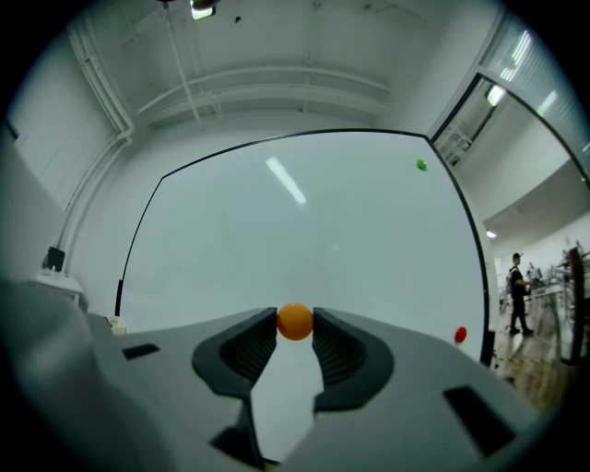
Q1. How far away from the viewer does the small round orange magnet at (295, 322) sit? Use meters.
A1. 0.100

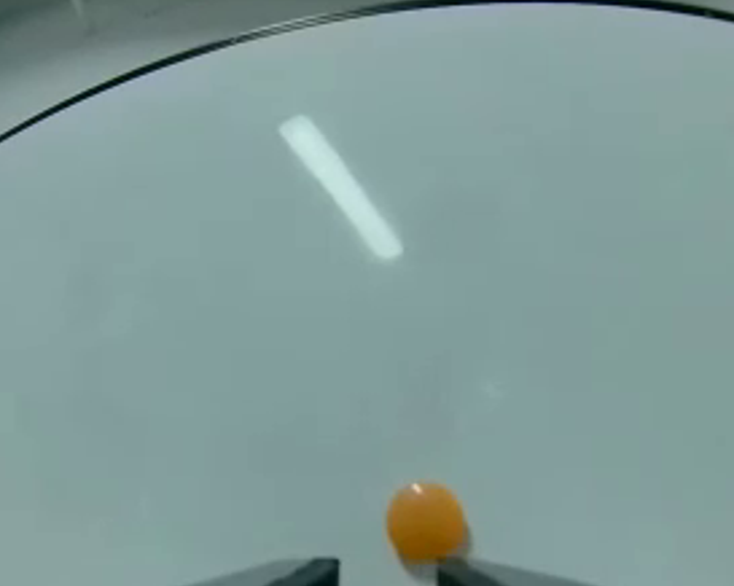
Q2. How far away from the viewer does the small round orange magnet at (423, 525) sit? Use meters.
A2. 0.136

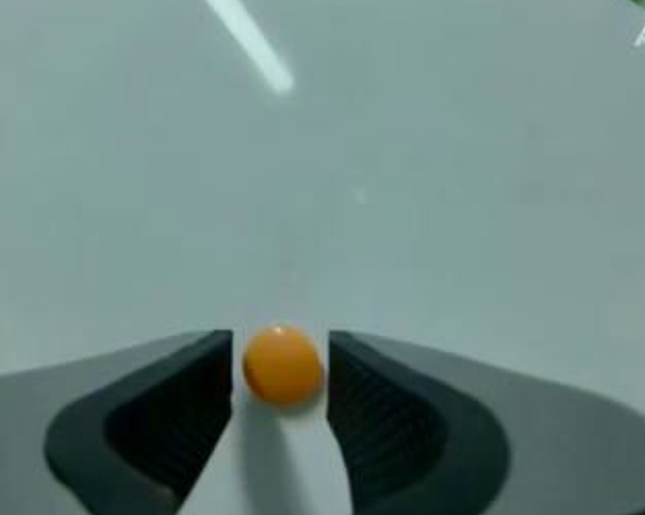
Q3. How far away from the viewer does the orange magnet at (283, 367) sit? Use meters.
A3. 0.126

